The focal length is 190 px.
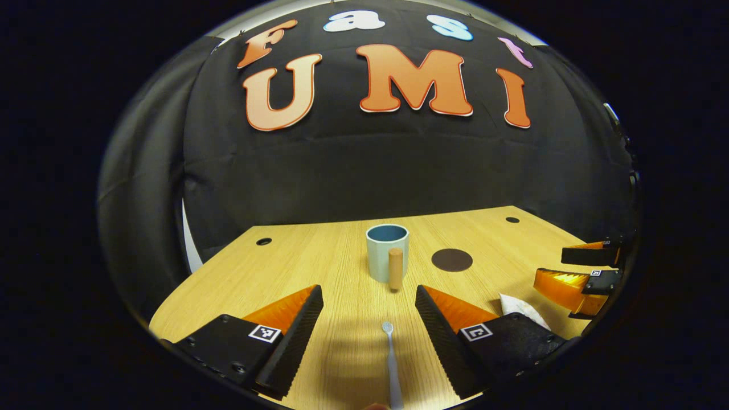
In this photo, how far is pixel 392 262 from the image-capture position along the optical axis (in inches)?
11.28

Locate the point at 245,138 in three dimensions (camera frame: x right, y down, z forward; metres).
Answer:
(-0.405, -0.271, 0.482)

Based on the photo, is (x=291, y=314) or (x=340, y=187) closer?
(x=291, y=314)

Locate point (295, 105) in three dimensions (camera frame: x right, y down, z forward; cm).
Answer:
(-20.9, -36.1, 44.7)

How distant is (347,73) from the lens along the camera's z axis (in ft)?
1.338

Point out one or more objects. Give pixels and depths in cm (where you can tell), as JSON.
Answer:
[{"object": "dark round coaster", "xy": [451, 259], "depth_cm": 40.5}, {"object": "pale toothbrush", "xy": [390, 361]}, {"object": "toothpaste tube", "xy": [521, 307]}, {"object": "wooden desktop", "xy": [319, 268], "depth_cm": 43.3}, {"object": "light blue cup", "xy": [383, 254], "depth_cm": 32.6}]

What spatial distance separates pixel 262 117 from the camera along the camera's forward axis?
0.453 m

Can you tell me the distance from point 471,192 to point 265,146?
0.742 meters

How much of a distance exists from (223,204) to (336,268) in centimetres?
55.7

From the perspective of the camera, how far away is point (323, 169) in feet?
1.788

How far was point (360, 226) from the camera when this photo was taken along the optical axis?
24.90 inches

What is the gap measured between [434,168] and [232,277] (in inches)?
28.45

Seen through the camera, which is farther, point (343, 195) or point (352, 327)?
point (343, 195)

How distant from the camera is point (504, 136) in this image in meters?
0.477

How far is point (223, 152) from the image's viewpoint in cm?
49.6

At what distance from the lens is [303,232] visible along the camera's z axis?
638 millimetres

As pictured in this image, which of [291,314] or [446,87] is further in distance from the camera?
[446,87]

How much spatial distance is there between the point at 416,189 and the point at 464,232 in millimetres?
229
